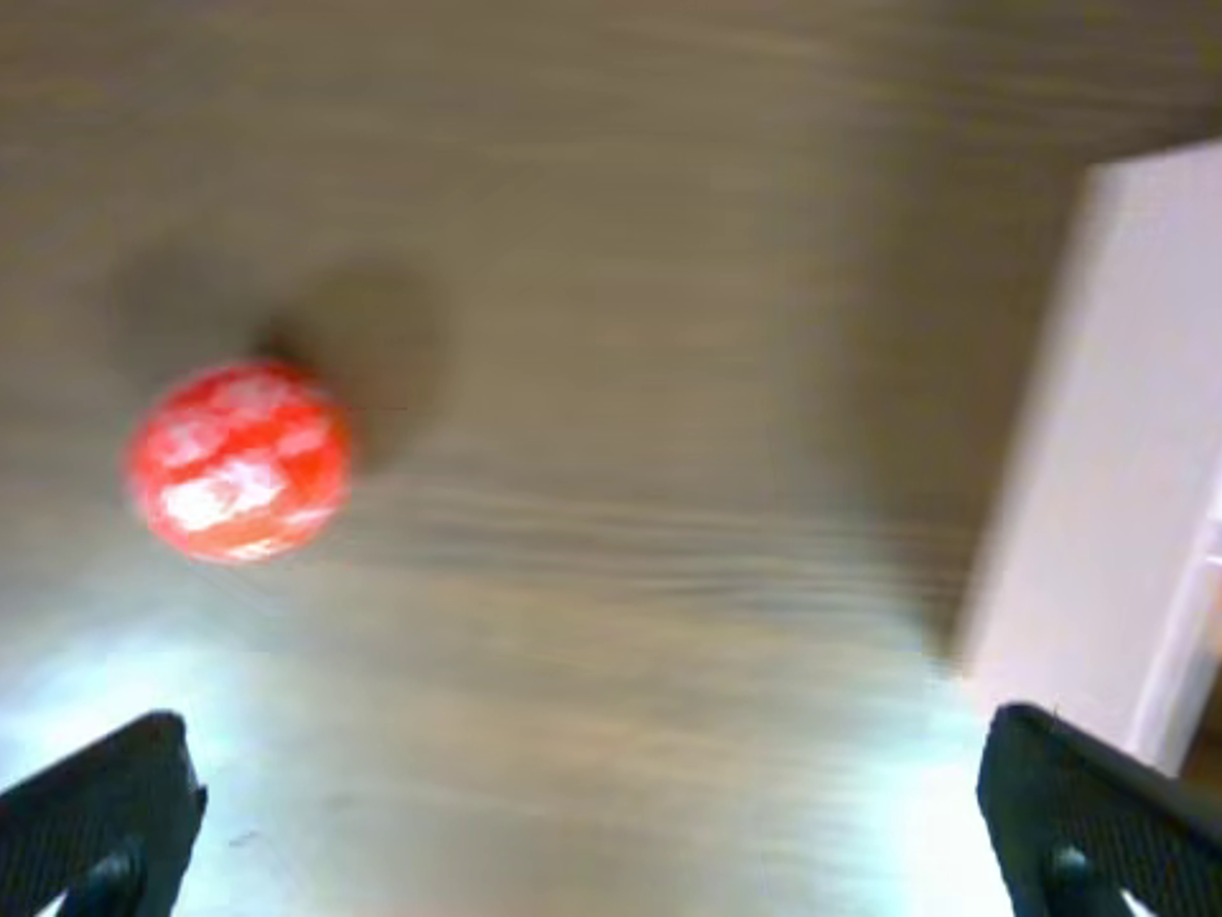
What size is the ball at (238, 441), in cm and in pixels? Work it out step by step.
Actual size: about 6.1 cm
Opposite edges: (238, 365), (238, 561)
Apparent size = 561 - 365 = 196 px
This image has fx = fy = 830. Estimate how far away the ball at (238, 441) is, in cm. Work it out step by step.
Depth = focal length * actual size / apparent size = 830 * 6.1 / 196 = 25.8 cm
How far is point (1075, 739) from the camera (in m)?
0.081
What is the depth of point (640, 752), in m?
0.322
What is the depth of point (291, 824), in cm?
34.2
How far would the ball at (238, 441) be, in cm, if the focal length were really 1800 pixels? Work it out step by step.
Depth = focal length * actual size / apparent size = 1800 * 6.1 / 196 = 56.0 cm
